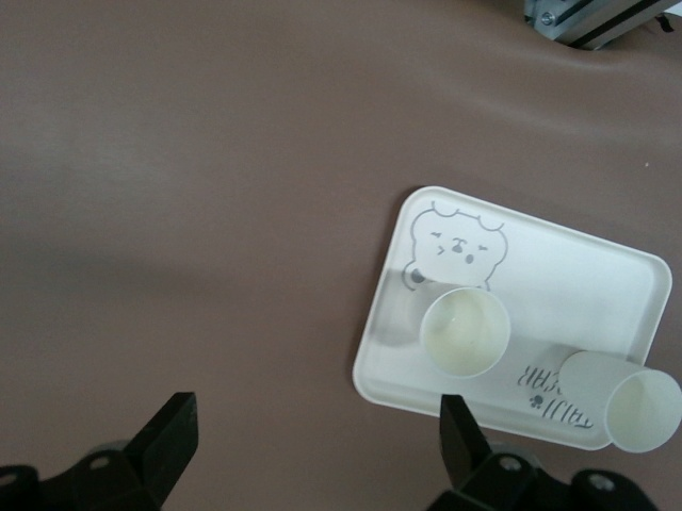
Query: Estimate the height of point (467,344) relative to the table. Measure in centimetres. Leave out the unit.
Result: 4.6
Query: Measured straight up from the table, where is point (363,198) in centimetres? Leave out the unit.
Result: 0.0
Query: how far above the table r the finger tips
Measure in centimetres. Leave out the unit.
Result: 23.8
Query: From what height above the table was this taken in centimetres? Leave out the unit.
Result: 39.4
